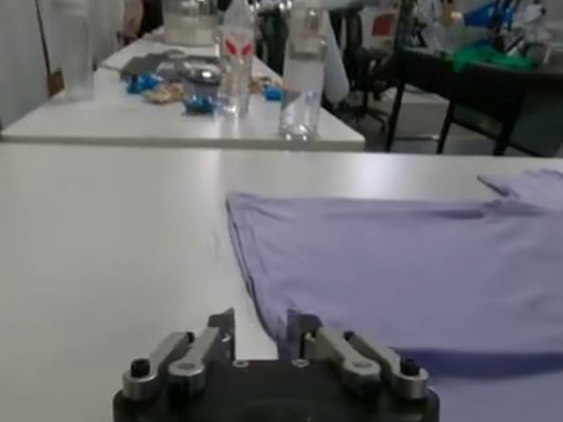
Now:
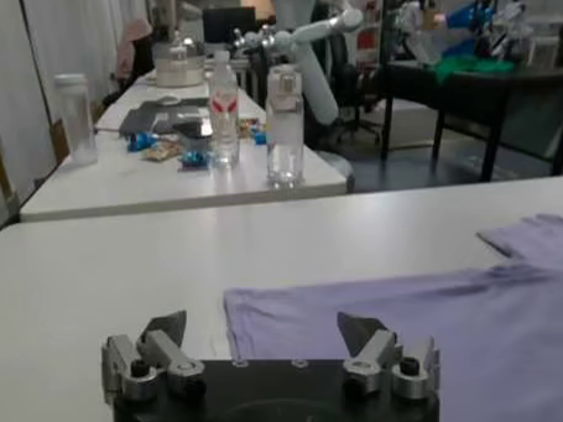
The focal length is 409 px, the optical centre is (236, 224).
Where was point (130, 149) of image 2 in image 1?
[130, 90]
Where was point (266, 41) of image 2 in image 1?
[283, 5]
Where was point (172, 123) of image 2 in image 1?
[178, 70]
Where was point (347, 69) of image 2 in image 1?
[360, 52]
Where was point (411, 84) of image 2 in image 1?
[425, 72]
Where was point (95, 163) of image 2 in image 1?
[91, 100]
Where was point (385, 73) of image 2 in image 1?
[399, 60]
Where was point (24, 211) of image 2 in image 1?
[5, 132]
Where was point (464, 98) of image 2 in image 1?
[479, 90]
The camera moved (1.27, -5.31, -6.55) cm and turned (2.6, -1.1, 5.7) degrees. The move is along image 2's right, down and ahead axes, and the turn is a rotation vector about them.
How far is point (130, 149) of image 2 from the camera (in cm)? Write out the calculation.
Same point in image 1: (130, 90)
Lens distortion: small
Without the rotation = (130, 90) rotated by (-2.6, 1.1, -5.7) degrees = (128, 121)
Disparity in y = 121 − 149 = -28 px
Pixels from centre = 121 − 224 = -103 px
Depth = (focal length × move down − pixels from centre × move ahead) / disparity = (409 × (-5.31) − (-103) × (-6.55)) / (-28) = (-2171.79 − 674.65) / (-28) = -2846.44 / (-28) = 101.7 cm
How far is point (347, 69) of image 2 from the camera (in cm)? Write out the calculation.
Same point in image 1: (360, 52)
Lens distortion: small
Without the rotation = (360, 52) rotated by (-2.6, 1.1, -5.7) degrees = (350, 61)
Disparity in y = 61 − 69 = -8 px, too small to triangulate
Estimated depth ≈ 368.9 cm
